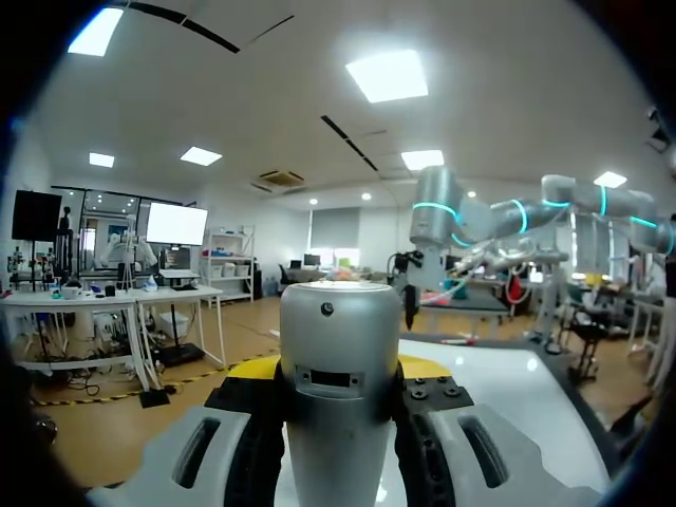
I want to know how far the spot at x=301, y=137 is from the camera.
around 2.60 metres

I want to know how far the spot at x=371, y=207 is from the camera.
around 5.33 metres

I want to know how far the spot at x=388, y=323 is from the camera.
around 0.08 metres

